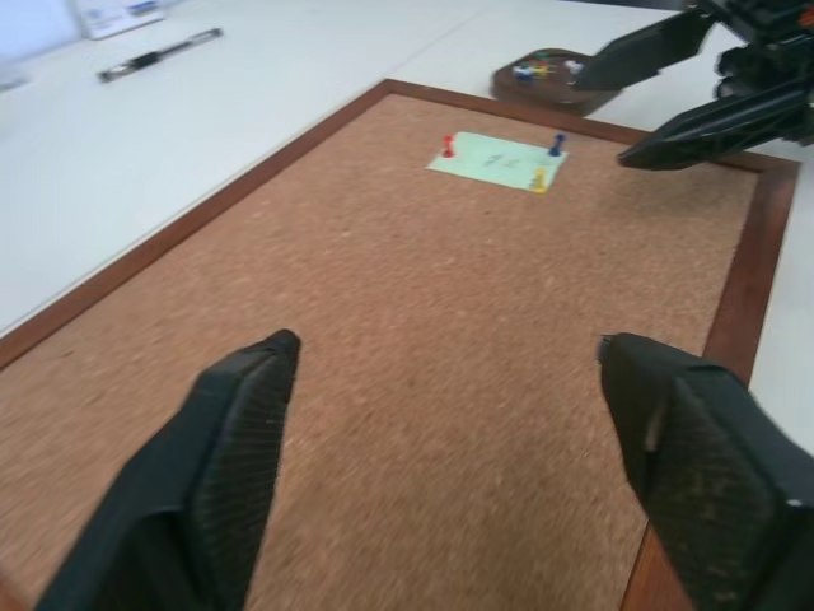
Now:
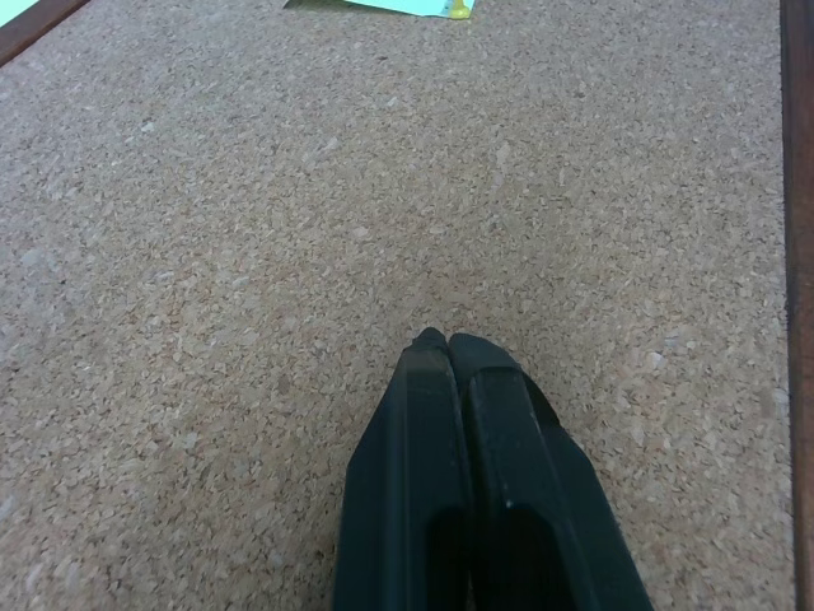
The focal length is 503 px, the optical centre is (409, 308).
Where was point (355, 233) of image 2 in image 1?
[458, 313]
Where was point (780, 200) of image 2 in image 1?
[706, 333]
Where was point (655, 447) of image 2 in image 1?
[597, 444]
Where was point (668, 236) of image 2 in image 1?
hidden
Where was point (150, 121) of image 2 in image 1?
[347, 231]
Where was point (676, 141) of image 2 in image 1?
[654, 290]
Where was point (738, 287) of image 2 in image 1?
hidden
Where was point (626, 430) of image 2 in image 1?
[584, 434]
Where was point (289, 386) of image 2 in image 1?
[413, 384]
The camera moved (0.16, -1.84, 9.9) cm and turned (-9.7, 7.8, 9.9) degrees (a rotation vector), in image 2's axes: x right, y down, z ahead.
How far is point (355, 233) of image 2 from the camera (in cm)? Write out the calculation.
Same point in image 1: (458, 313)
Lens distortion: small
With the camera's turn undone = (458, 313) rotated by (9.7, -7.8, -9.9) degrees = (382, 225)
Parallax in x = 382 − 355 = 27 px
Pixels from centre = 382 − 409 = -27 px
Depth = (focal length × move right − pixels from centre × move ahead) / parallax = (503 × 0.16 − (-27) × 9.9) / 27 = (80.48 − (-267.3)) / 27 = 347.78 / 27 = 12.9 cm
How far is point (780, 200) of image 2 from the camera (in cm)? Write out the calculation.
Same point in image 1: (706, 333)
Lens distortion: small
With the camera's turn undone = (706, 333) rotated by (9.7, -7.8, -9.9) degrees = (616, 206)
Parallax in x = 616 − 780 = -164 px
Pixels from centre = 616 − 409 = 207 px
Depth = (focal length × move right − pixels from centre × move ahead) / parallax = (503 × 0.16 − 207 × 9.9) / (-164) = (80.48 − 2049.3) / (-164) = -1968.82 / (-164) = 12.0 cm
